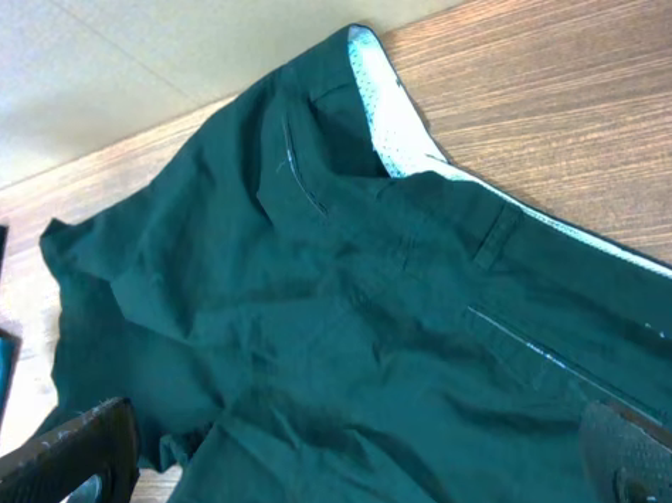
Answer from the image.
Please find the distance between the dark cloth at [360, 330] and the gripper's fingertips. Report lengths in centimetres. Answer: about 26.4 cm
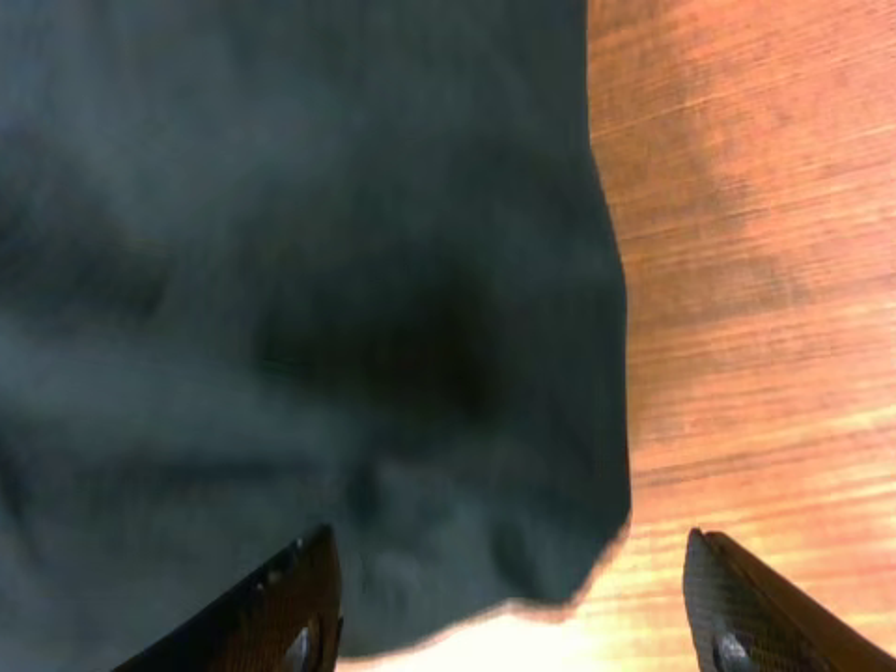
Please find the distance between the black cloth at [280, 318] and the gripper's fingertips. Report lengths in centimetres. Answer: about 9.4 cm
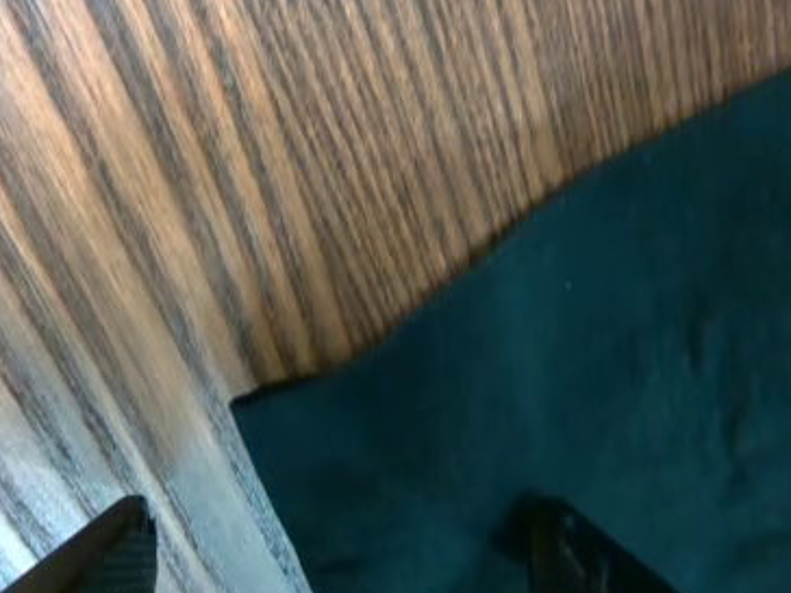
Please find the distance between the dark cloth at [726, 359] and the gripper's fingertips. Report lengths in centimetres. Answer: about 7.0 cm
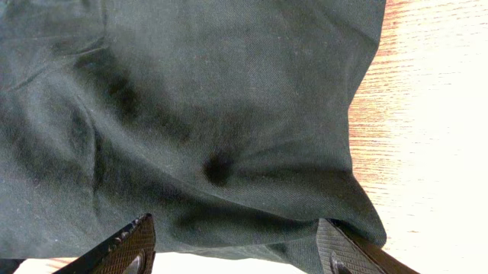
Please find the distance between the black cloth at [175, 98] and the gripper's fingertips. Report lengths in centimetres. Answer: about 9.4 cm
